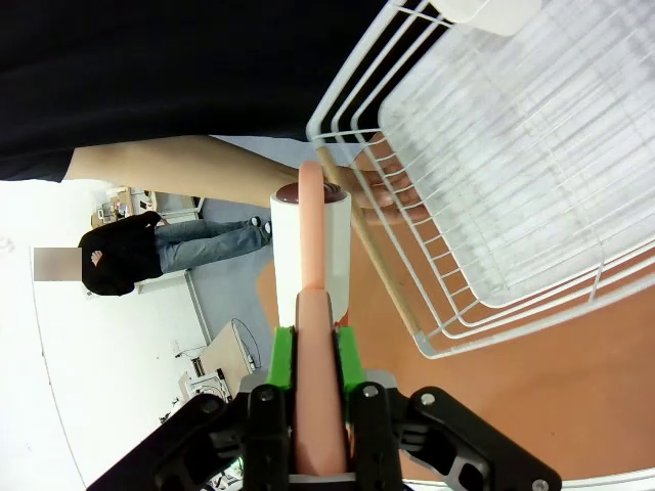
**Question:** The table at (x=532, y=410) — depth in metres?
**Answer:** Approx. 0.412 m

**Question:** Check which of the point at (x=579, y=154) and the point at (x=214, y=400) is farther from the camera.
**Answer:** The point at (x=579, y=154)

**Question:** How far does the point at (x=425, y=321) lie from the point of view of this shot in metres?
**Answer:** Approx. 0.563 m

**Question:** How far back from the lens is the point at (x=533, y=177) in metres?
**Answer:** Approx. 0.375 m

